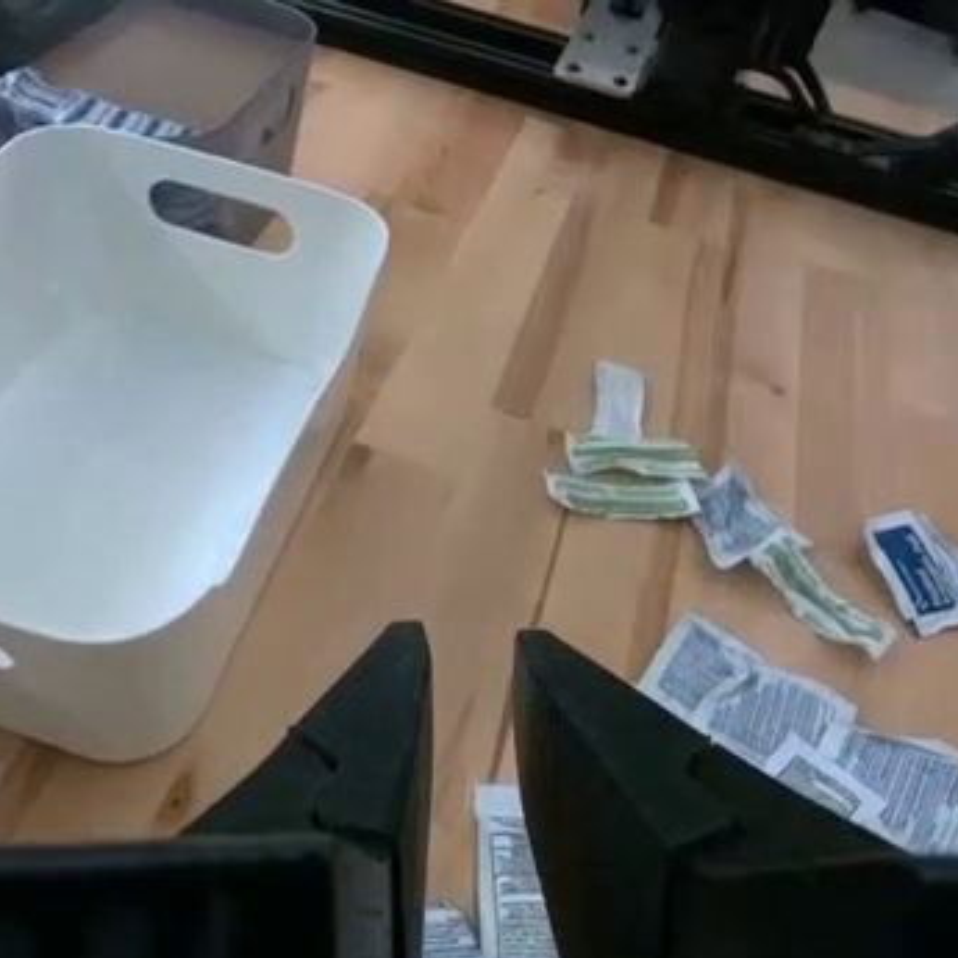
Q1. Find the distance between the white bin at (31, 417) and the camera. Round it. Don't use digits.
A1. Thirty-seven centimetres

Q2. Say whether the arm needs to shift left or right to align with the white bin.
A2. Left

